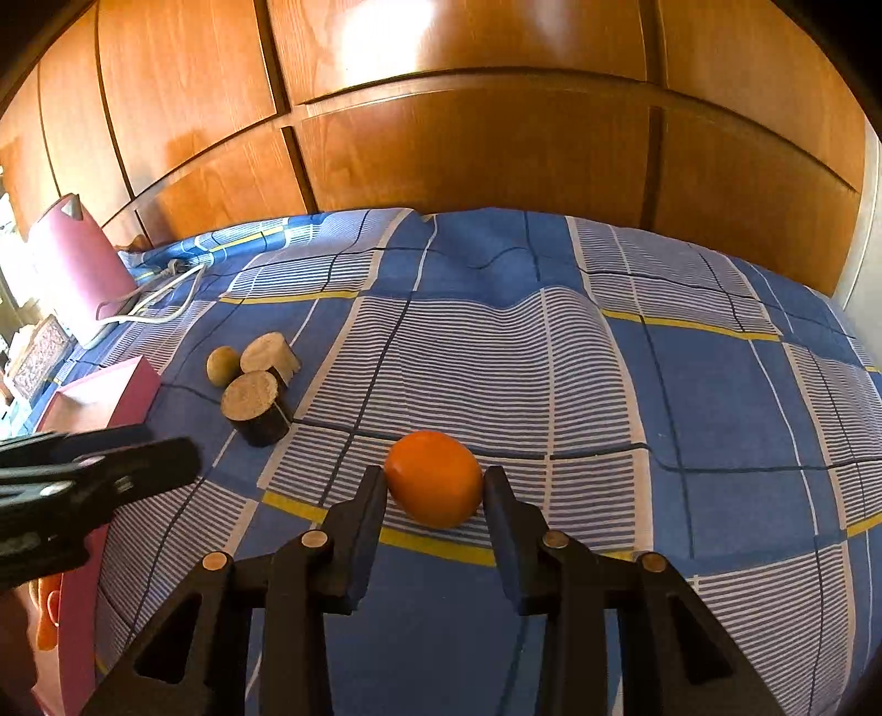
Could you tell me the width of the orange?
39 millimeters.
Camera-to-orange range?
114 millimeters.
